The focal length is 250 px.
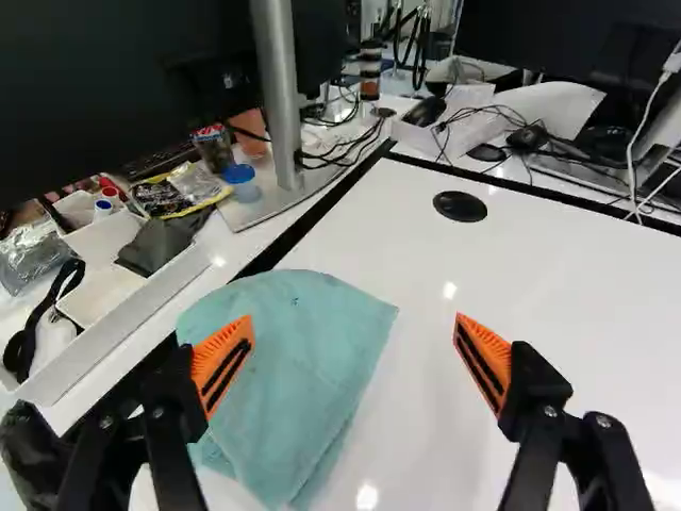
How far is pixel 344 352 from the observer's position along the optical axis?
0.221 meters

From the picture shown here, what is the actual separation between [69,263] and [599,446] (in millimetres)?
554

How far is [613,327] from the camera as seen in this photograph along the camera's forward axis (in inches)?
10.80

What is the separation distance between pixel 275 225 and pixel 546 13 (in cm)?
52.9

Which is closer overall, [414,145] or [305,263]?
[305,263]

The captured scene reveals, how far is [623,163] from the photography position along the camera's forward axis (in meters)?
0.441

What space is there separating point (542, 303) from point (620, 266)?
0.154 meters

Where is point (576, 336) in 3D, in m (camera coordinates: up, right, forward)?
(-0.077, 0.242, 0.267)

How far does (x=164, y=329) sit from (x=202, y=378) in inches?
9.76

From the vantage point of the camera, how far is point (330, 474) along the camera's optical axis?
18.9 centimetres

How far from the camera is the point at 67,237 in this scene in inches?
12.20

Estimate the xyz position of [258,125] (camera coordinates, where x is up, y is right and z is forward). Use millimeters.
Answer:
(306, -203, 555)

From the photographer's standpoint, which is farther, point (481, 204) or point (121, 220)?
point (481, 204)

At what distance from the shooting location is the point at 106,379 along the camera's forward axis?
0.271 metres

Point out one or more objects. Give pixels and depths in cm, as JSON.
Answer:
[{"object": "white tray", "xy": [118, 320], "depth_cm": 29.0}, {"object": "white table", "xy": [511, 277], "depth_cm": 32.1}, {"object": "crumpled towel", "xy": [288, 373], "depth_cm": 20.2}]

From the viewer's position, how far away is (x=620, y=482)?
0.253ft

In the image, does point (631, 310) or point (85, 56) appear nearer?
point (85, 56)

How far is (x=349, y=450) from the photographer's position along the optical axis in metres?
0.199
